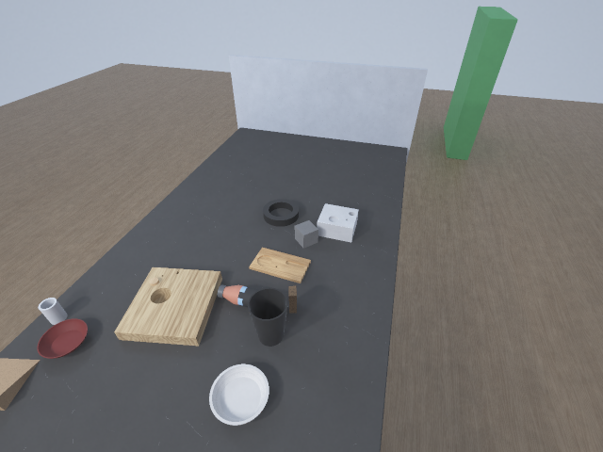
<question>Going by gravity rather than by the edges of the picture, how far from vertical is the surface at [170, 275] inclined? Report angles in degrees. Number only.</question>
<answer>90</answer>
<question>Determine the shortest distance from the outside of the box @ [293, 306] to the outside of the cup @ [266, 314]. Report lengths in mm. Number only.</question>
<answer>32</answer>
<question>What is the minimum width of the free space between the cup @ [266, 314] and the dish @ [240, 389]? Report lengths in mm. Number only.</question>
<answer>57</answer>
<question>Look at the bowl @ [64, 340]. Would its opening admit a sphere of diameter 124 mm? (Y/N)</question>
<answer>N</answer>
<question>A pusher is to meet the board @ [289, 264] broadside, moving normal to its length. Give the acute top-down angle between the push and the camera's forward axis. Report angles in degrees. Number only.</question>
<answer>20</answer>
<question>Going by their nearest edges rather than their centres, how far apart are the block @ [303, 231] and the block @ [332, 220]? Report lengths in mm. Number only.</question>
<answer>13</answer>
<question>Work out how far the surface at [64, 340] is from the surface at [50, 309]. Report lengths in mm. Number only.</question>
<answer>74</answer>
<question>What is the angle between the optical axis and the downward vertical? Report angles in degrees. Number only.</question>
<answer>50</answer>
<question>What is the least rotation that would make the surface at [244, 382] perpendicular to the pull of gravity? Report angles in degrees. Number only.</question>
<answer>1</answer>
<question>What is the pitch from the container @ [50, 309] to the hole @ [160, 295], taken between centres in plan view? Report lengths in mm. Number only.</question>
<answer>230</answer>
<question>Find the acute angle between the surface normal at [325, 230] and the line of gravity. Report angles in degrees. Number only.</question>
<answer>90</answer>
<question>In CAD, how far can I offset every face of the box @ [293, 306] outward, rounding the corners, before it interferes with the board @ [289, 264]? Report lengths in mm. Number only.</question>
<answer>61</answer>
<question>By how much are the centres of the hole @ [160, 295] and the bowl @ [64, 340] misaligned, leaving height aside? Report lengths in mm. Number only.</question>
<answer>200</answer>
